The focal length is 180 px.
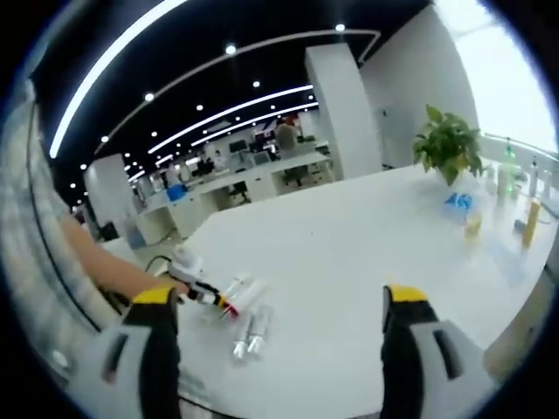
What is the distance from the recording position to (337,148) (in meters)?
2.53

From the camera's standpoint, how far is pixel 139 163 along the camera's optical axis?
15.051ft

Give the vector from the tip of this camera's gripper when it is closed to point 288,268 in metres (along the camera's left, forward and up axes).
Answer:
(-0.014, 0.382, -0.119)

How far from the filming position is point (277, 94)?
4.29 meters

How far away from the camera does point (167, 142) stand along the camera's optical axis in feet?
15.83

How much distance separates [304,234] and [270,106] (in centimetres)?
516.3

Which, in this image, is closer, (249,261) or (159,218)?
(249,261)

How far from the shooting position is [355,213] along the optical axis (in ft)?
2.26

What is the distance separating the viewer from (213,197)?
3.02 metres

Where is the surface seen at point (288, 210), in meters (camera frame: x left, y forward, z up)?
(-0.045, 0.929, -0.013)

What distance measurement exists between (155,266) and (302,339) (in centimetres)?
287.6

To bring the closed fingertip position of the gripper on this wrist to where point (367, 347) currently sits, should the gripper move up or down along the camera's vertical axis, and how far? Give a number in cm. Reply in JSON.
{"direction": "down", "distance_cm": 18.8}

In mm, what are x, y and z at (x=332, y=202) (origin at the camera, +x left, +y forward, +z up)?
(-252, 857, 25)

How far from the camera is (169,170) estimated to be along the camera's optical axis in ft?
14.06

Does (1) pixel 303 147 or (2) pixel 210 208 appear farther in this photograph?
(1) pixel 303 147

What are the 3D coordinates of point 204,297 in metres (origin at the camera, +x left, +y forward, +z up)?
(0.172, 0.358, -0.204)

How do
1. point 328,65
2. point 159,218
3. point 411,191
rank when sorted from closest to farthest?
point 411,191 → point 328,65 → point 159,218

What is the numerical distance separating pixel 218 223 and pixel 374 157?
246.5cm

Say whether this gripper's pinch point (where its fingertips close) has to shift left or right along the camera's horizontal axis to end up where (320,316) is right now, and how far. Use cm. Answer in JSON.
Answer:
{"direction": "right", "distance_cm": 7.4}

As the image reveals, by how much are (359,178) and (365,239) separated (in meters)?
0.69

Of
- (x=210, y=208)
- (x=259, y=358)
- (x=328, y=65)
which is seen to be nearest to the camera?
(x=259, y=358)

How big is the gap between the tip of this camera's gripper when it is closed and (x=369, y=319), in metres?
0.27

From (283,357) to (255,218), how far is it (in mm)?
755

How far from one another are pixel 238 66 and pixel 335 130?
7.346ft

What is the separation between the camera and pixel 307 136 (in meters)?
5.04

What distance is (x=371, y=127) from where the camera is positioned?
229.0 centimetres

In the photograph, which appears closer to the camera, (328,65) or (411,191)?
(411,191)
